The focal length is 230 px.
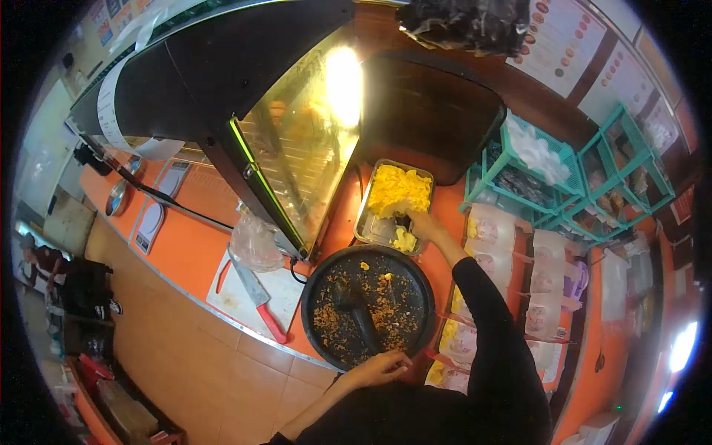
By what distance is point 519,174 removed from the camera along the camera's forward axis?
0.53m

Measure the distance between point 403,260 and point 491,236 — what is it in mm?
323

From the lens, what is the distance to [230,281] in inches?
24.33

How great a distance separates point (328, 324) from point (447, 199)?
585 mm

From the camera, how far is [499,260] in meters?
0.63

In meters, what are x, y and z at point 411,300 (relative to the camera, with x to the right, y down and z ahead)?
(0.140, 0.192, 0.592)

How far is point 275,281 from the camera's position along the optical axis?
625 millimetres

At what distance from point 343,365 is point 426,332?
23.5 cm

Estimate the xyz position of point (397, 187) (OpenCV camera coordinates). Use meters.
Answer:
(0.116, -0.135, 0.701)

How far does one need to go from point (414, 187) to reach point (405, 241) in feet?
0.58

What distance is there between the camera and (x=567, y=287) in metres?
0.56

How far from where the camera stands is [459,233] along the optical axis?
2.323 feet

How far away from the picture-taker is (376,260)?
62.9 cm

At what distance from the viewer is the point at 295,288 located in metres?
0.62

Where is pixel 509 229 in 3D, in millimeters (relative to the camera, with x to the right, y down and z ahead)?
(505, -2, 657)

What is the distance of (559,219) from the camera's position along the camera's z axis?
0.56 meters
